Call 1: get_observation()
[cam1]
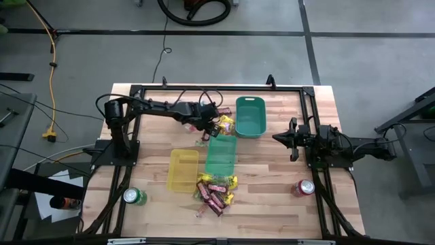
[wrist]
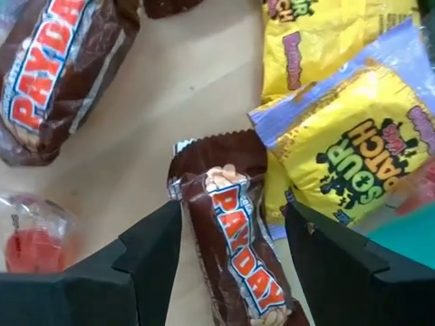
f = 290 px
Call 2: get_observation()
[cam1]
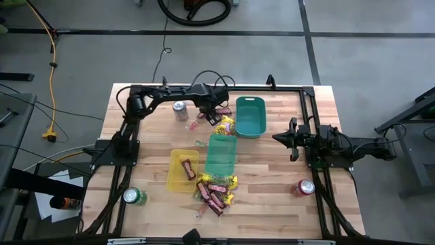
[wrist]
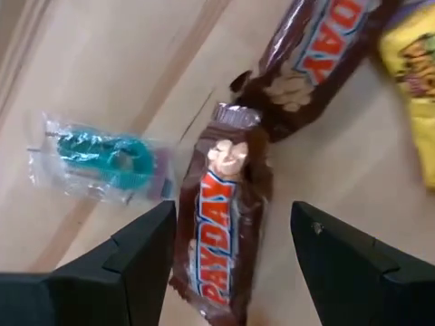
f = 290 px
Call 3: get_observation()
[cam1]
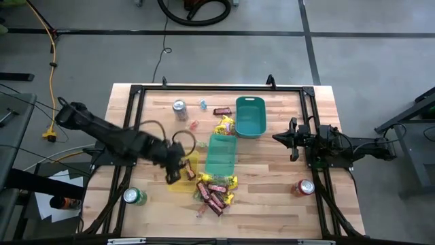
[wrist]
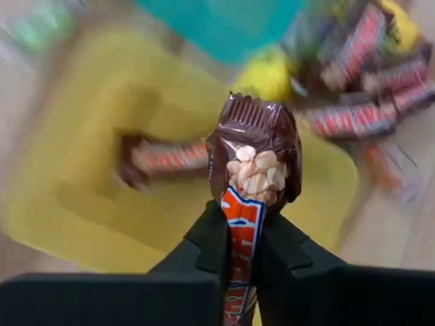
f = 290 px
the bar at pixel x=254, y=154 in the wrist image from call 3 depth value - 8.0 centimeters.
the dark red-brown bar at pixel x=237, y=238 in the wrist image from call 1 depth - 11.0 centimeters.
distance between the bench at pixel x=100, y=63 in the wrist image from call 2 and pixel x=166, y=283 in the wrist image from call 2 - 9.1 centimeters.
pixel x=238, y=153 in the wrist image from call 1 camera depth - 11.7 centimeters.
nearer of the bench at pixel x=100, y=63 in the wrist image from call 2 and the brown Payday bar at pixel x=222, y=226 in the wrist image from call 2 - The brown Payday bar.
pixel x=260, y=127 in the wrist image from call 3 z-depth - 8.3 centimeters.
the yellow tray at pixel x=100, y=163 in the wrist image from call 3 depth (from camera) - 20.8 centimeters.
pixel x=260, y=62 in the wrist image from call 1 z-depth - 13.4 centimeters.
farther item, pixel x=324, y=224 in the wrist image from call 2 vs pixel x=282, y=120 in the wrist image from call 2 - Pixel x=282, y=120 in the wrist image from call 2.
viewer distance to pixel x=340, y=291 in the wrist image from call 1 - 7.1 centimeters.
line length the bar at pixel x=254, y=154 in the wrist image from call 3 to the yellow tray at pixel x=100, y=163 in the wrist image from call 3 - 15.9 centimeters.
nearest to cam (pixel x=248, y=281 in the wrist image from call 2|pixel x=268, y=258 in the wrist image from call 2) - Pixel x=248, y=281 in the wrist image from call 2.
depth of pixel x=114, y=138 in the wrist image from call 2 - 12.5 centimeters.
